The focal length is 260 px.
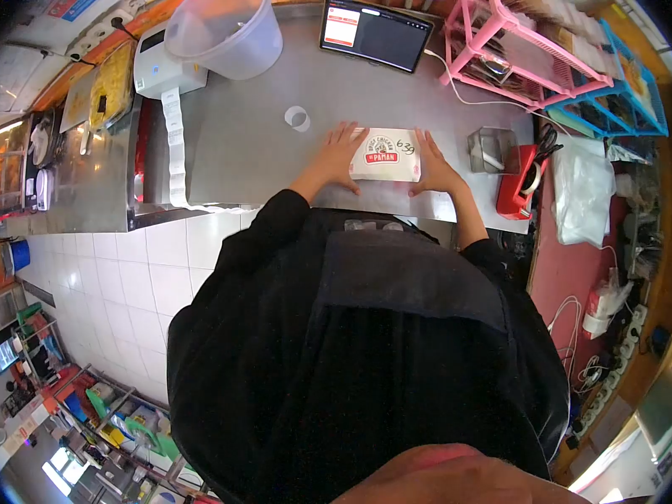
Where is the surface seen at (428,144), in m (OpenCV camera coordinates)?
(0.201, -0.236, 0.504)

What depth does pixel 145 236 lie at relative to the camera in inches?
56.35

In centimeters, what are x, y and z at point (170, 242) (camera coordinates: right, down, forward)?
(-108.7, -7.0, 144.7)

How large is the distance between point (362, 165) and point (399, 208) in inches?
6.24

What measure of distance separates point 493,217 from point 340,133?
1.450ft

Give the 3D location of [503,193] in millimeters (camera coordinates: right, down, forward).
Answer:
(435, -154, 558)

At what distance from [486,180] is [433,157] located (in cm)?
20.3

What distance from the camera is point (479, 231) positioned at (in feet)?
1.377

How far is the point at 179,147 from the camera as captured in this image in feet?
1.841

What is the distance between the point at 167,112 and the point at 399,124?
610 millimetres

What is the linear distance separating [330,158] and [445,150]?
298 mm

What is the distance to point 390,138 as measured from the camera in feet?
1.687

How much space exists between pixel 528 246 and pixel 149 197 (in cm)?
128.2

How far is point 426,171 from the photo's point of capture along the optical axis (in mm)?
501

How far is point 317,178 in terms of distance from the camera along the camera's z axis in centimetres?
47.5

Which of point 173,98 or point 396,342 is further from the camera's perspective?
point 173,98

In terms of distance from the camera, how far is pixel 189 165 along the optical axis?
1.996ft

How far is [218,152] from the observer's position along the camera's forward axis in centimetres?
59.3

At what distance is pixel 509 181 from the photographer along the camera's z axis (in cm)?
53.7

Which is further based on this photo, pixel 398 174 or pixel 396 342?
pixel 398 174
